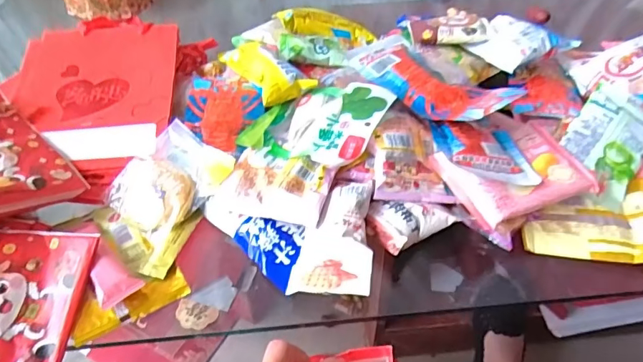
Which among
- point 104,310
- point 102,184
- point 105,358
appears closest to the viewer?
point 104,310

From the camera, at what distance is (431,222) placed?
1.516ft

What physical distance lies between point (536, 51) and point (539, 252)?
0.947 feet

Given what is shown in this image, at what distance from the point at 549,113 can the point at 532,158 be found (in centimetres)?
11.8

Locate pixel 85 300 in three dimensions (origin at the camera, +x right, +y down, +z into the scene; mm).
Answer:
(-214, 109, 419)

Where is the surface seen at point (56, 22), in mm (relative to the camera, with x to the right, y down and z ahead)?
(-587, -352, 1025)

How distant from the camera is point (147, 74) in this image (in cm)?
62.4

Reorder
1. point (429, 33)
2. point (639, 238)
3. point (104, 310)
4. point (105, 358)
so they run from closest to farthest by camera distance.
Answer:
1. point (104, 310)
2. point (639, 238)
3. point (429, 33)
4. point (105, 358)

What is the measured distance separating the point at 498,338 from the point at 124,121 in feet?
2.130

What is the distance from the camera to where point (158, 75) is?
2.040 feet

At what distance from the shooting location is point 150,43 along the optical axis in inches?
25.86

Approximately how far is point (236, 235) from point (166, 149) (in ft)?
0.451

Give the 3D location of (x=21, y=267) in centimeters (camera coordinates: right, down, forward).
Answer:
(-27.8, 8.0, 42.7)

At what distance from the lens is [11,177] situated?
1.507 ft

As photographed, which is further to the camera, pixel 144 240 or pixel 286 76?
pixel 286 76

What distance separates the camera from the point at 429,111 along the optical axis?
0.501 m

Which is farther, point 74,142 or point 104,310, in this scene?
point 74,142

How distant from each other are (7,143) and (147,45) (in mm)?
234

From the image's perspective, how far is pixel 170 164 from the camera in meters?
0.509

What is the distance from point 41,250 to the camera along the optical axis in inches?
17.36

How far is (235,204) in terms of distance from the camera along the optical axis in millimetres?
485

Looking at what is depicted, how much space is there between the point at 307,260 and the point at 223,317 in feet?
1.842

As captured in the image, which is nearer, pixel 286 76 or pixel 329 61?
pixel 286 76
